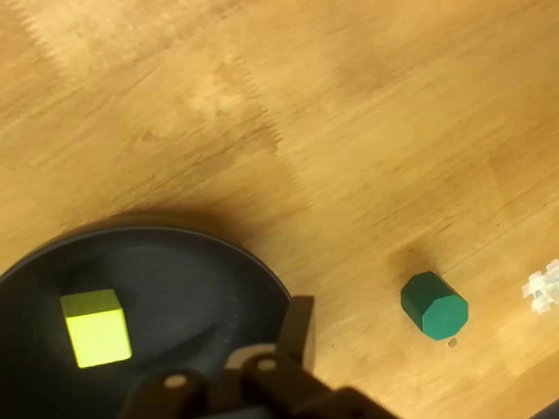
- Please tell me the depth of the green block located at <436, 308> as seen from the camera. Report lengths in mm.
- 366 mm
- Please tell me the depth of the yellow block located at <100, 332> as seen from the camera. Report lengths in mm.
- 289 mm
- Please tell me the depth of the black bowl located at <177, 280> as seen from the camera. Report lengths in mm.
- 324 mm
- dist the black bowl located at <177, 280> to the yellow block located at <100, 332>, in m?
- 0.054 m
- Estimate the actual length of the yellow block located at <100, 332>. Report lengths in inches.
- 1.7 in
